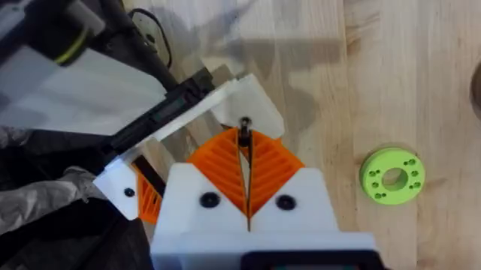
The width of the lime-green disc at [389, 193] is 9.1 cm.
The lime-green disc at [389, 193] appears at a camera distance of 40.7 cm.
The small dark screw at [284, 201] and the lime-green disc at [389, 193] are 33.5 cm apart.
